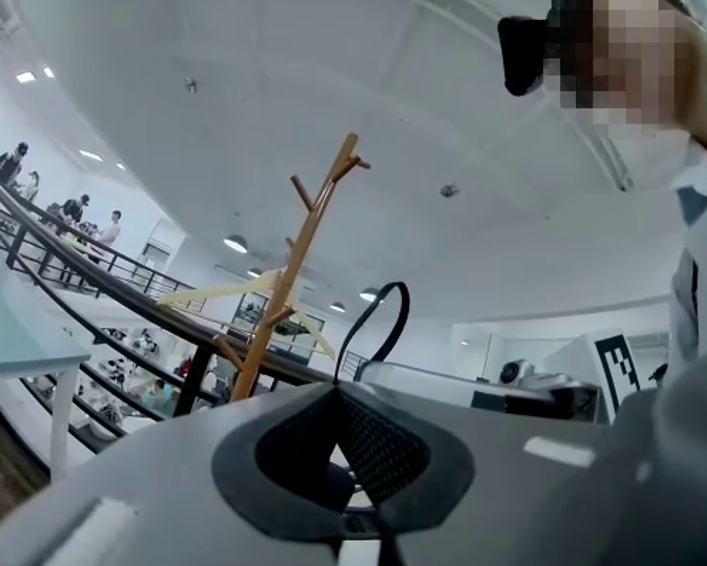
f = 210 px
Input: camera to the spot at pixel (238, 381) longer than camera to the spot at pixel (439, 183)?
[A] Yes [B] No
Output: B
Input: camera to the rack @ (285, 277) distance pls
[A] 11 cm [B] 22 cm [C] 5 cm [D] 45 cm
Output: D
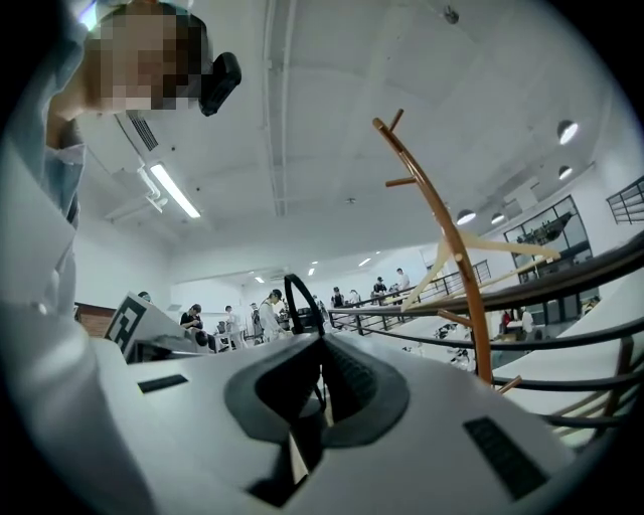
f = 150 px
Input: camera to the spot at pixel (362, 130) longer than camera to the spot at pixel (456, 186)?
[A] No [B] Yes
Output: A
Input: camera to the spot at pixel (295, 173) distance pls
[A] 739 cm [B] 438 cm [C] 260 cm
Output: C
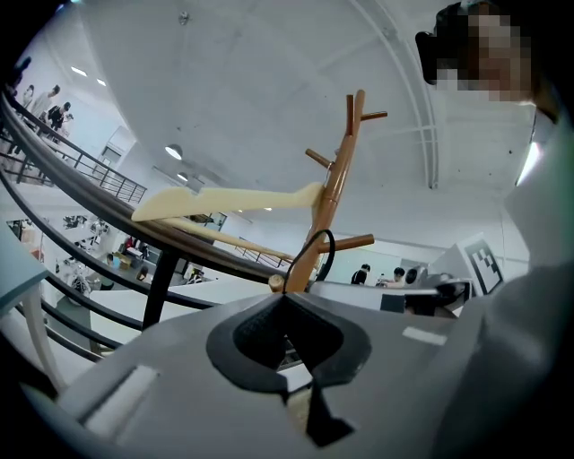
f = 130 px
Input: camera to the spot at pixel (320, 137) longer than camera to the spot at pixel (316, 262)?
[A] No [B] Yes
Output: B
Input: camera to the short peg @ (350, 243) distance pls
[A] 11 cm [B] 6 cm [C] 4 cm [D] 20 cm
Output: D
